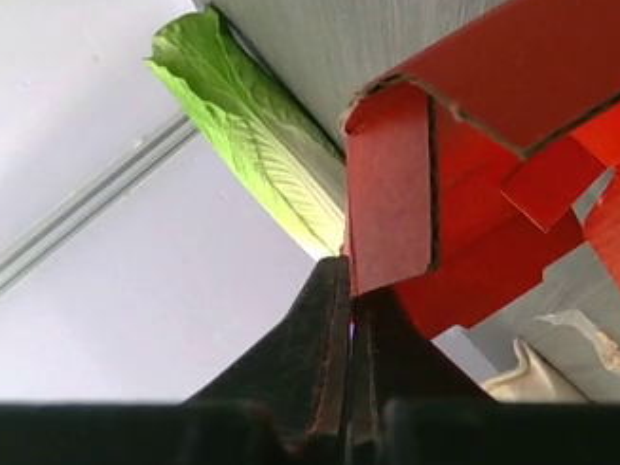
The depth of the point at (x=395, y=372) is 3.5 inches.
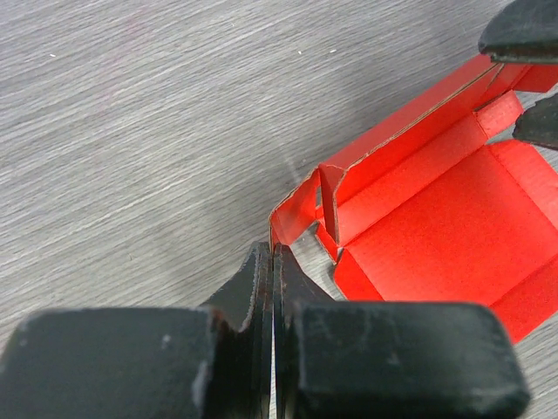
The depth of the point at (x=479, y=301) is 8.3 inches.
